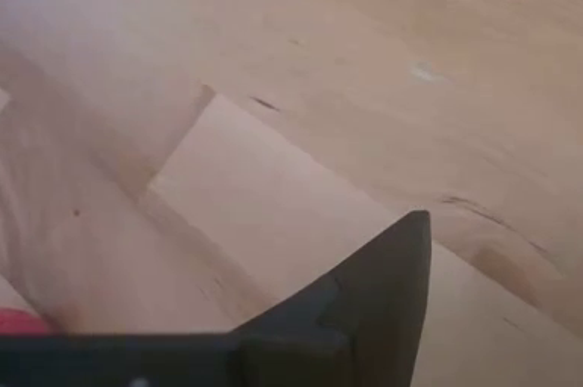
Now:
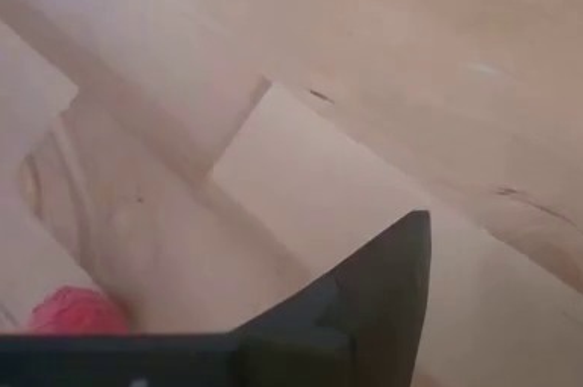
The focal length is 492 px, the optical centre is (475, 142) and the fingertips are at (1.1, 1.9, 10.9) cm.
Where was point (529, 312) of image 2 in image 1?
[473, 319]
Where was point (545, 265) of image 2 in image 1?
[488, 272]
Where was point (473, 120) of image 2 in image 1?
[418, 127]
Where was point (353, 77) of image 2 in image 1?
[294, 83]
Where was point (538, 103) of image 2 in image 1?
[483, 110]
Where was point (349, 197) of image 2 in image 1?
[295, 208]
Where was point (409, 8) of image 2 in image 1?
[354, 14]
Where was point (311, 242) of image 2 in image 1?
[256, 256]
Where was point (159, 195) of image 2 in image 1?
[98, 208]
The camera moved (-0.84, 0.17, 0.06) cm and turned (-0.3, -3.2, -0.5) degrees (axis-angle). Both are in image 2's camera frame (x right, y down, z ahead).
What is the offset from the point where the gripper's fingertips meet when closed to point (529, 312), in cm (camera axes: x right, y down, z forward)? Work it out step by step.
Match in image 1: (473, 319)
Lens distortion: small
Without the rotation = (473, 319) rotated by (0.3, 3.2, 0.5) degrees = (499, 316)
Shift in x = 499 − 529 = -30 px
Pixels from centre = 499 − 475 = 24 px
Depth = (focal length × move right − pixels from centre × move ahead) ÷ shift = (492 × (-0.84) − 24 × 0.06) ÷ (-30) = (-413.28 − 1.44) ÷ (-30) = -414.72 ÷ (-30) = 13.8 cm
Right of the camera = (x − centre x) × depth ÷ focal length = (529 − 475) × 13.8 ÷ 492 = 1.5 cm
Down from the camera = (y − centre y) × depth ÷ focal length = (312 − 142) × 13.8 ÷ 492 = 4.8 cm
Offset = (right, down, depth) − fingertips = (1.5, 4.8, 13.8) − (1.1, 1.9, 10.9) = (0.4, 2.9, 2.9) cm
Between the fingers? no
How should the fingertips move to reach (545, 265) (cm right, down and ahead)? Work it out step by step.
Match in image 1: (488, 272)
Lens distortion: small
Without the rotation = (488, 272) rotated by (0.3, 3.2, 0.5) degrees = (514, 270)
Shift in x = 514 − 545 = -31 px
Pixels from centre = 514 − 475 = 39 px
Depth = (focal length × move right − pixels from centre × move ahead) ÷ shift = (492 × (-0.84) − 39 × 0.06) ÷ (-31) = (-413.28 − 2.34) ÷ (-31) = -415.62 ÷ (-31) = 13.4 cm
Right of the camera = (x − centre x) × depth ÷ focal length = (545 − 475) × 13.4 ÷ 492 = 1.9 cm
Down from the camera = (y − centre y) × depth ÷ focal length = (265 − 142) × 13.4 ÷ 492 = 3.4 cm
Offset = (right, down, depth) − fingertips = (1.9, 3.4, 13.4) − (1.1, 1.9, 10.9) = (0.8, 1.5, 2.5) cm
Between the fingers? no
